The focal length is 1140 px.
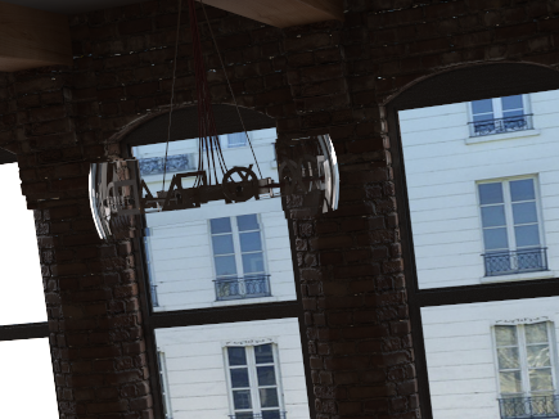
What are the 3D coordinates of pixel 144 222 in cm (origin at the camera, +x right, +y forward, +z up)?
(-40, 336, -4)

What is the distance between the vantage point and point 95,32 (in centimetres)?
597

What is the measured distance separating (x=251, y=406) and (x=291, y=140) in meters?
3.01

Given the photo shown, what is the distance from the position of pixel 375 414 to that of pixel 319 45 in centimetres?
187

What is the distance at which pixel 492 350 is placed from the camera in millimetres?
5793

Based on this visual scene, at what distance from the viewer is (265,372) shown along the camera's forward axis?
609 centimetres

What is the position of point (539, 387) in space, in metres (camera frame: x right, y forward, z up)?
(1.29, 5.75, -0.89)

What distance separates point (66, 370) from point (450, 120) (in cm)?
247

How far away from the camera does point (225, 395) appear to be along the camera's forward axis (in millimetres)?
6161

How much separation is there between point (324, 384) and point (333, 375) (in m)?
0.08

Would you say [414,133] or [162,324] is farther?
[162,324]

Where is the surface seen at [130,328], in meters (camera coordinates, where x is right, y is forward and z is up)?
(-0.81, 6.15, -0.65)

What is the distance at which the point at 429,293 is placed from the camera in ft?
19.1

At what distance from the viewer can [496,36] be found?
547 cm

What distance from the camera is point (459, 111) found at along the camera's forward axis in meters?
5.77

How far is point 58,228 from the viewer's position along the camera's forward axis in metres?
6.14

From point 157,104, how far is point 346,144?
1.02 metres

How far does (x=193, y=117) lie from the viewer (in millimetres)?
6076

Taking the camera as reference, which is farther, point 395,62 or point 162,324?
point 162,324

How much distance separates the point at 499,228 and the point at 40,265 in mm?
2542

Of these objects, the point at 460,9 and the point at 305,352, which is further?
the point at 305,352
